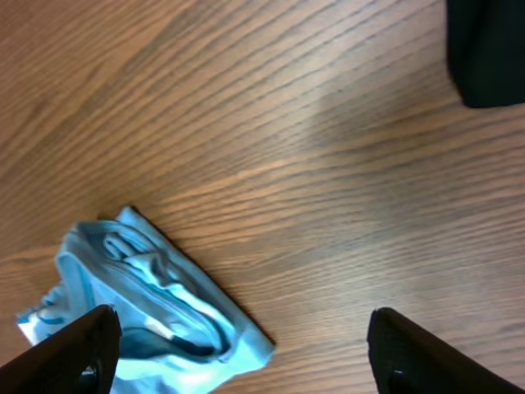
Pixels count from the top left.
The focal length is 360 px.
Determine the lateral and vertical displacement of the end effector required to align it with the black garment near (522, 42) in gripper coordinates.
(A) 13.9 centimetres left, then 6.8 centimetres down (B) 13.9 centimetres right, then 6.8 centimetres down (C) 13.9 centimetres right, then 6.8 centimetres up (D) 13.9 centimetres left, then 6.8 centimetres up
(C) 13.9 centimetres right, then 6.8 centimetres up

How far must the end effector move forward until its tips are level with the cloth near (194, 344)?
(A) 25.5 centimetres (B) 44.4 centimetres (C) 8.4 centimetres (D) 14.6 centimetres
(D) 14.6 centimetres

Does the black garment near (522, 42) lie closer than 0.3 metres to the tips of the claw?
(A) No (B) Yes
(B) Yes

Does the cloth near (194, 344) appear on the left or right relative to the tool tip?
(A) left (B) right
(A) left

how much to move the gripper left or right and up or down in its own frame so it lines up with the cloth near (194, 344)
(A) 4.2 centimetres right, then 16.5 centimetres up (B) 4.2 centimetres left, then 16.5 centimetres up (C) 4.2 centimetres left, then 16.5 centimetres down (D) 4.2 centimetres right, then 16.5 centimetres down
(C) 4.2 centimetres left, then 16.5 centimetres down

